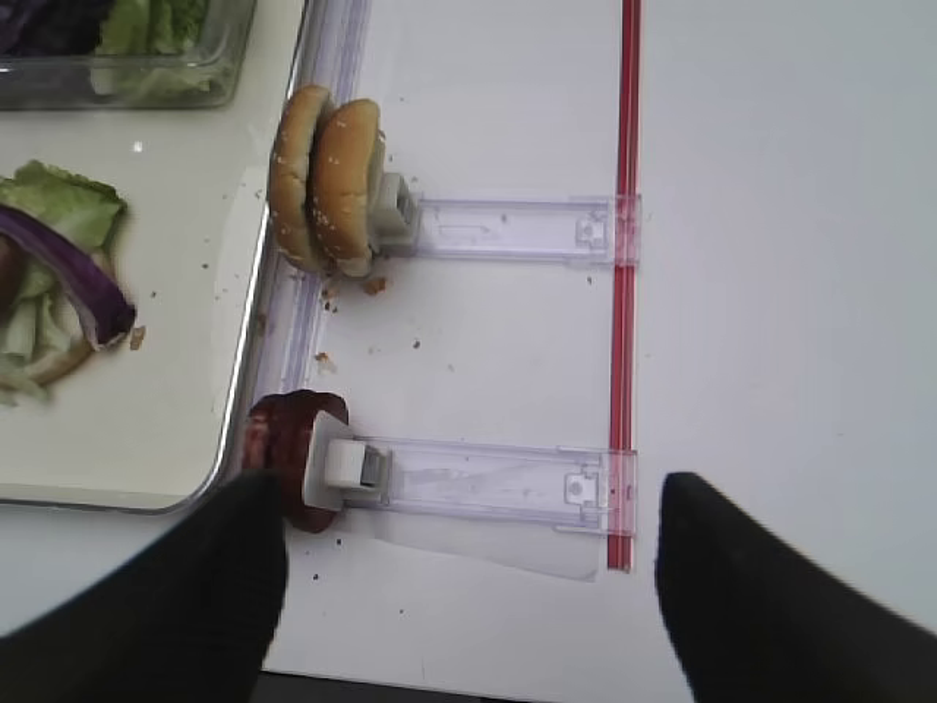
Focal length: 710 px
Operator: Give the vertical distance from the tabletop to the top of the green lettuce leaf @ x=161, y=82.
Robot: It reaches 3.2 cm.
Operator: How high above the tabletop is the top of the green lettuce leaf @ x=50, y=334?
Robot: It reaches 2.8 cm.
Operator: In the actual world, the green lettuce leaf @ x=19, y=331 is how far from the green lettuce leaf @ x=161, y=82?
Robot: The distance is about 15.5 cm.
